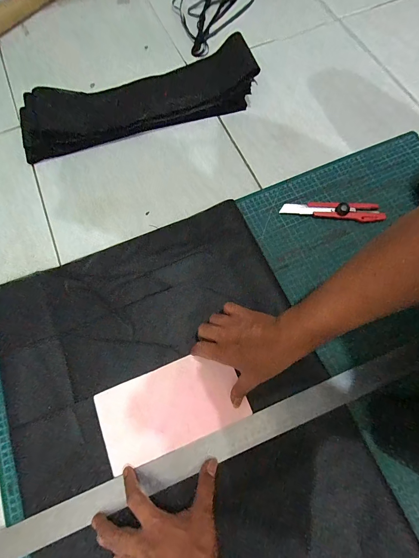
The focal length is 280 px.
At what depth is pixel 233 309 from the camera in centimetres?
40.0

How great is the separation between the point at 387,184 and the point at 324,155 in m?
0.13

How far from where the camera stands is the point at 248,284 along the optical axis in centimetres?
46.1

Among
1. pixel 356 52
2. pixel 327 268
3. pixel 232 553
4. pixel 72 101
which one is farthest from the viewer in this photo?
pixel 356 52

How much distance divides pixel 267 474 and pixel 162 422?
16.2 cm

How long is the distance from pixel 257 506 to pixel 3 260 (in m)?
0.56

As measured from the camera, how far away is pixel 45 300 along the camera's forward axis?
1.511 feet

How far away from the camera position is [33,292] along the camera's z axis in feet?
1.52

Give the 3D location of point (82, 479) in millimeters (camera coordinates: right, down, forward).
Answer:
(-176, 278, 384)

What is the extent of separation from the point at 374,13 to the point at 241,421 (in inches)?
39.14

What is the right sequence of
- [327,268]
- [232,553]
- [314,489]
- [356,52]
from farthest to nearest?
[356,52], [327,268], [314,489], [232,553]

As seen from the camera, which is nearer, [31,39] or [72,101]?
[72,101]

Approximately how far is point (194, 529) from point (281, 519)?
4.91 inches

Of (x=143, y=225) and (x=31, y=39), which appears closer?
(x=143, y=225)

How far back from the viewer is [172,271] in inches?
18.44

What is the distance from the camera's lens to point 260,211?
0.51 metres

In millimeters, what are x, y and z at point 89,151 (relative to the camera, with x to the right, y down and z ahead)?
(-244, -260, 564)

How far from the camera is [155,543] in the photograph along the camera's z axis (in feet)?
1.03

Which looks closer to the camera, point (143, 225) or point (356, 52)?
point (143, 225)

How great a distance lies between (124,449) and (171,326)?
0.18 m

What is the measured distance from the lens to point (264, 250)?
1.608 feet

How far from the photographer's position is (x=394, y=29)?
2.229 ft

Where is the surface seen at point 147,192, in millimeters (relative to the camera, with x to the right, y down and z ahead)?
(-120, -167, 534)
